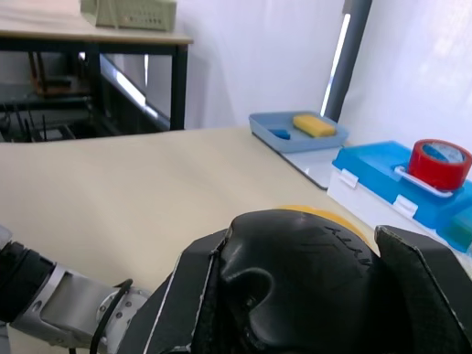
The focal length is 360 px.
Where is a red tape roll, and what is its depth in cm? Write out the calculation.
Pixel: (440, 166)
Opposite edges: (411, 156), (466, 174)
Apparent span = sqrt((466 - 411)**2 + (174 - 156)**2) = 58 px
True span ~ 8.9 cm
Distance = focal length * true span / apparent span = 360 * 8.9 / 58 = 55.2 cm
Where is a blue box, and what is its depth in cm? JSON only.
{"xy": [391, 188], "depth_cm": 56.6}
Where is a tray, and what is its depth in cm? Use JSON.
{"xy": [295, 133], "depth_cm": 87.3}
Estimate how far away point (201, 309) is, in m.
0.061
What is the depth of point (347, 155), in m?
0.623
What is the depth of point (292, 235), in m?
0.076
